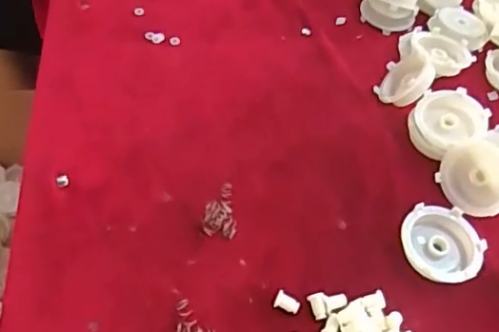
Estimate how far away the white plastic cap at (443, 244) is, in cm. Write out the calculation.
Edges: (401, 244), (487, 245)
True span ≈ 6.3 cm
Span in the image = √((487 − 401)² + (245 − 244)²) = 86 px
Focal length ≈ 540 px
Distance = focal length × true span / span in the image = 540 × 6.3 / 86 = 39.6 cm
